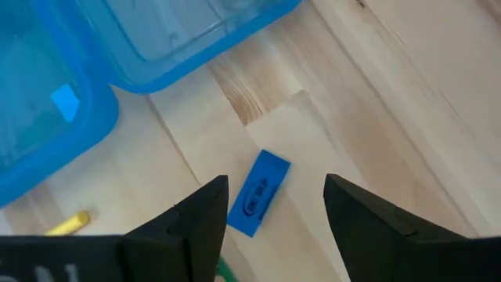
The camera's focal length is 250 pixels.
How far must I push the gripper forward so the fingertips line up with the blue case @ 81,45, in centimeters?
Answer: about 6.5 cm
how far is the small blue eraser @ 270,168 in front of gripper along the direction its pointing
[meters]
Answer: about 0.043 m
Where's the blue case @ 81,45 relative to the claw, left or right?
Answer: left
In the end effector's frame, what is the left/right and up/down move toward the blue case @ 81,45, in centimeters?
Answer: left: 11.3 cm / up: 5.7 cm
